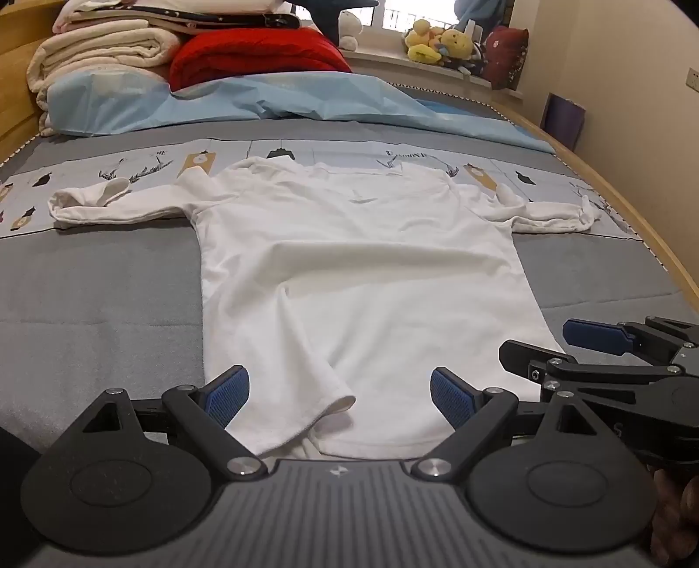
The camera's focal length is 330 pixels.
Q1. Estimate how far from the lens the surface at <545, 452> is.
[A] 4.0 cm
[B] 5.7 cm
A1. [B]

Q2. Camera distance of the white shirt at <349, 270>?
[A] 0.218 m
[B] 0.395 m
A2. [B]

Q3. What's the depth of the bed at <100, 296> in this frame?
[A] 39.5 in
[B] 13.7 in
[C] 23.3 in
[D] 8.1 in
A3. [B]

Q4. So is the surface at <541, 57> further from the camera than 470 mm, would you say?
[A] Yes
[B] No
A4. [A]

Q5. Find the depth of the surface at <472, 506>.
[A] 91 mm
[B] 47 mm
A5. [B]

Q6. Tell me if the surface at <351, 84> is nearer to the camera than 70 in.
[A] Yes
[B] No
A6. [A]

